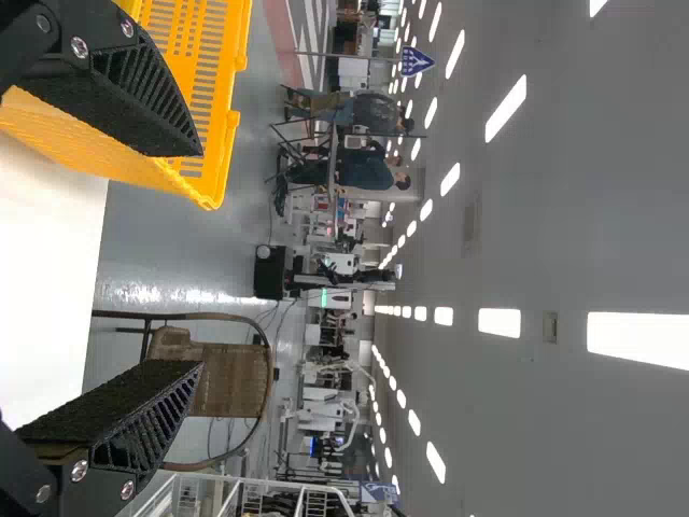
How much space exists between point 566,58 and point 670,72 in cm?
131.4

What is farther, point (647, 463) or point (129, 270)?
point (647, 463)

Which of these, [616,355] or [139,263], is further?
[616,355]

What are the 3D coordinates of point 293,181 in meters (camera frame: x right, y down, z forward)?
(-0.761, -1.018, 5.791)

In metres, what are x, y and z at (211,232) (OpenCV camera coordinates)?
(-1.024, -0.179, 3.157)

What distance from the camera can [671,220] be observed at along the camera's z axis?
90.20 inches

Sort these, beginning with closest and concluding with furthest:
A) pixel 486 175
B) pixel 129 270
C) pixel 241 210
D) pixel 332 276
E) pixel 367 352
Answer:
pixel 129 270
pixel 241 210
pixel 332 276
pixel 486 175
pixel 367 352

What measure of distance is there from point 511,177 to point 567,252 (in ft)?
4.750

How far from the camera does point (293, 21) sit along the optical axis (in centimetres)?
548.2

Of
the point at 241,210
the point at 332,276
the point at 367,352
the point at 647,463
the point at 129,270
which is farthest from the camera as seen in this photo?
the point at 367,352

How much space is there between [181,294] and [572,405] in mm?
2857

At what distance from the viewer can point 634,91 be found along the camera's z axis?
2667mm

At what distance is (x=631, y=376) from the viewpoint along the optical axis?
249.9 centimetres

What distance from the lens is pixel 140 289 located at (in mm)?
2154

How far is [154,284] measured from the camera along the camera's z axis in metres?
2.299

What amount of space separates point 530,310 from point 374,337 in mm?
5448

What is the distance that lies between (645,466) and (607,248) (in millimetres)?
1320

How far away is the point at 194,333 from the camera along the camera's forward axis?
115.02 inches

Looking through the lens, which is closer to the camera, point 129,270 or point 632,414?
point 129,270

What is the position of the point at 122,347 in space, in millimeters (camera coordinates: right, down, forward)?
(-1083, 437, 2012)

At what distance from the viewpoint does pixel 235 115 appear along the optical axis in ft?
1.853

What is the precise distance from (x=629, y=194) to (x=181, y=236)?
2.813m

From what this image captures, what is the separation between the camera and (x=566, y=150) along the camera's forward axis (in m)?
3.439
